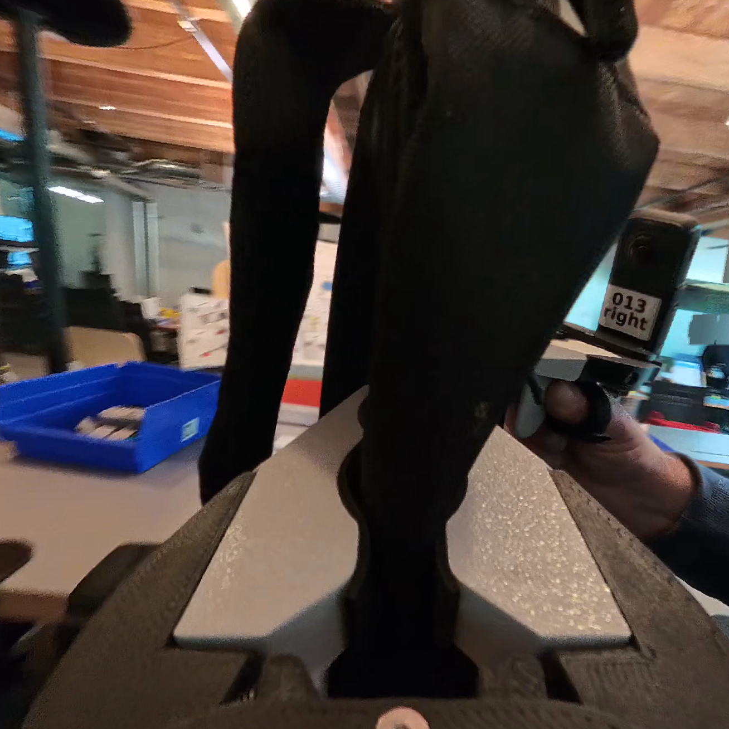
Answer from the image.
Question: camera to point (133, 623) distance pls
Use mm.
Answer: 63 millimeters

Question: Point (671, 122): more than 3000 millimeters from the lens or not? Answer yes or no.
Answer: Yes

Question: Can you tell if point (316, 476) is more than 200 millimeters away from the camera? Answer yes or no.
Answer: No

Question: the depth at point (530, 316)? Use mm.
Answer: 68 millimeters

Question: Of point (89, 402) and point (581, 565), is the latter farther from the camera? Answer yes or no.
Answer: No

Question: Estimate how far from the lens point (103, 635) is. Use mm.
Answer: 62 millimeters

